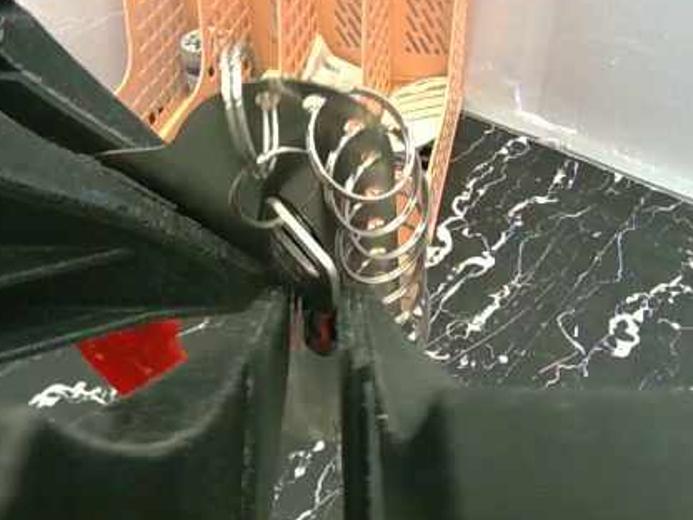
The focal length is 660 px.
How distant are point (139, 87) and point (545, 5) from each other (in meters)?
0.417

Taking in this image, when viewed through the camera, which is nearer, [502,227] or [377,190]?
[377,190]

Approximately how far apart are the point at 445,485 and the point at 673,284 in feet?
1.875

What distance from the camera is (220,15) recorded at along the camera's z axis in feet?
2.169

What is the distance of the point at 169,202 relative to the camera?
0.439 feet

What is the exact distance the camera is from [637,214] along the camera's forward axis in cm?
59.7

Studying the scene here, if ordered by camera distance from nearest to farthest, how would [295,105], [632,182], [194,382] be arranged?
[194,382] < [295,105] < [632,182]

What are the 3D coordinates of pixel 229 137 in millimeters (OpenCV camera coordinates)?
(-22, -23, 123)

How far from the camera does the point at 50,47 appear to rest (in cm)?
12.8

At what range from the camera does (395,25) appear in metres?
0.698

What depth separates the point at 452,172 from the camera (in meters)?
0.655

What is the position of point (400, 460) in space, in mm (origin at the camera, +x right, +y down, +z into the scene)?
(4, 14, 46)

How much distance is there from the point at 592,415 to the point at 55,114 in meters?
0.118

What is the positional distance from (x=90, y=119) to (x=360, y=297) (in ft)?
0.210

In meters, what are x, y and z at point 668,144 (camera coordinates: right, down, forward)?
(0.309, -0.111, 0.617)

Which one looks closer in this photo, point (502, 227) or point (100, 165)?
point (100, 165)

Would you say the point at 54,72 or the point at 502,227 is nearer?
the point at 54,72

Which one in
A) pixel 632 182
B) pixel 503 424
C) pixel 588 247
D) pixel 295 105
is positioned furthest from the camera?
pixel 632 182

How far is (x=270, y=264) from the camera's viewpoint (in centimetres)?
14.4

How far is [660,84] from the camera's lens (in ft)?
1.939

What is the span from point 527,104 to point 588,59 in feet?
0.293

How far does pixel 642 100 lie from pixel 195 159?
23.26 inches

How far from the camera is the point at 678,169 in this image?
623 millimetres
